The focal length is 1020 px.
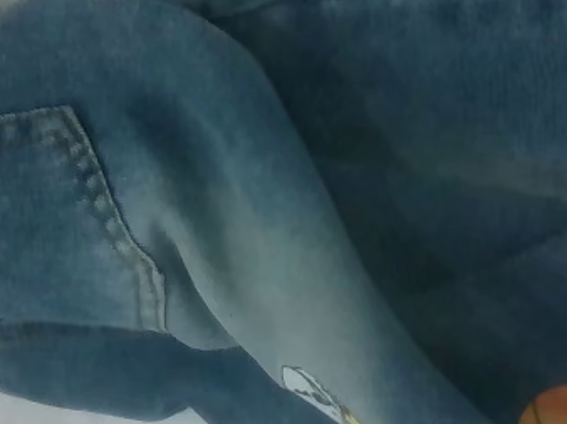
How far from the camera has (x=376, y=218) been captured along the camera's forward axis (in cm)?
32.4

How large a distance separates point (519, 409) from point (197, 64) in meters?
0.133

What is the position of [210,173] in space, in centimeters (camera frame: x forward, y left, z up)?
(29.5, 2.1, 1.1)

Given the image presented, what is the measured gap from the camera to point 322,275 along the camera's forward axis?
0.272m

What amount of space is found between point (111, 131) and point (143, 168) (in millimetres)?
16

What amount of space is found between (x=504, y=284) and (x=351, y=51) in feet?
0.307

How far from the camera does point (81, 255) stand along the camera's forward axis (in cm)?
32.7

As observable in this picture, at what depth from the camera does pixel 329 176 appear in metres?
0.334

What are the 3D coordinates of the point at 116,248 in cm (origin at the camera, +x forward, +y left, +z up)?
(31.9, 5.2, -1.2)

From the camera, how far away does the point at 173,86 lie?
0.299 meters

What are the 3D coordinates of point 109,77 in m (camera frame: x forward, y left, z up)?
(0.309, 0.053, 0.041)

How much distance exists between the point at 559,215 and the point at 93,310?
15.2cm

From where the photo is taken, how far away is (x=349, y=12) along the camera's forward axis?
0.335 m

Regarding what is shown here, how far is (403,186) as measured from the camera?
0.323m

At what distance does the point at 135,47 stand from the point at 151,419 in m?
0.140

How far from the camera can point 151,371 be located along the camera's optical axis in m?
0.360

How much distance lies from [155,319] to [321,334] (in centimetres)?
7.7

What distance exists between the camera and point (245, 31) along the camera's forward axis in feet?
1.168
